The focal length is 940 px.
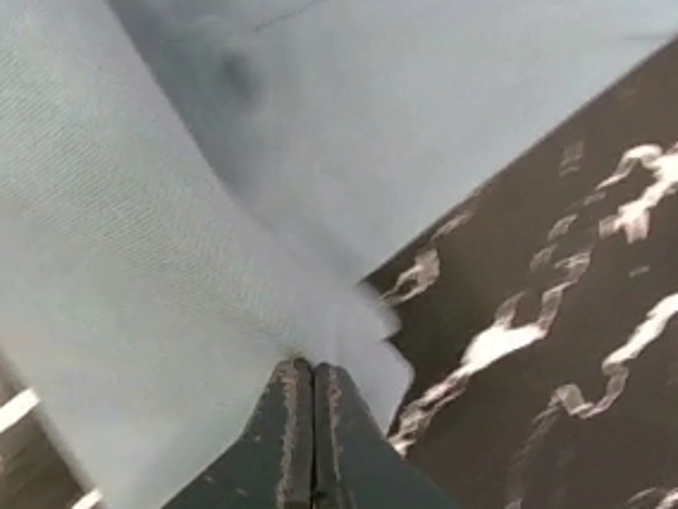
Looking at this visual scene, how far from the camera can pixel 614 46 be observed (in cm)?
33.3

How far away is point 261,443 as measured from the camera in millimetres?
107

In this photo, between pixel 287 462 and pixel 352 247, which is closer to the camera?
pixel 287 462

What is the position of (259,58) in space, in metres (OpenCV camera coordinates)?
(-0.025, -0.061, 0.291)

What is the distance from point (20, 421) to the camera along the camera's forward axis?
0.885 feet

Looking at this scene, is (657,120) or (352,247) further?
(657,120)

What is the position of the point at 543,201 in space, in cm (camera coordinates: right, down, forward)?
(7.0, -1.8, 32.6)

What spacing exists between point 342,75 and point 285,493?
223 millimetres

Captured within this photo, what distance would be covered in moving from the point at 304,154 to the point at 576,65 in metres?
0.10

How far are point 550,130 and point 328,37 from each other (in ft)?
0.28

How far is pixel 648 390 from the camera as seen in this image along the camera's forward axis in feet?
1.12

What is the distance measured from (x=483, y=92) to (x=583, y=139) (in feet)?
0.14

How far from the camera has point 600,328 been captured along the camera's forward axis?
0.33 m

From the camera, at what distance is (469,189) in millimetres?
316

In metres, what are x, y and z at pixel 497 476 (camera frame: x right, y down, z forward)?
(0.054, 0.076, 0.321)

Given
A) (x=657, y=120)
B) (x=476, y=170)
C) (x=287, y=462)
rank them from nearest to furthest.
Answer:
(x=287, y=462)
(x=476, y=170)
(x=657, y=120)

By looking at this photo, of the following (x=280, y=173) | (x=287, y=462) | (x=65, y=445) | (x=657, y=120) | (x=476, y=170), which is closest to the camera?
(x=287, y=462)

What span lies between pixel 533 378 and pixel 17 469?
172mm

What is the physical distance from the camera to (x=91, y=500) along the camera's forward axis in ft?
0.91

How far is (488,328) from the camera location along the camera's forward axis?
31.9 centimetres

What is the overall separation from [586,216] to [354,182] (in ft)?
0.29

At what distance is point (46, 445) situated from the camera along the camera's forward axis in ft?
0.89
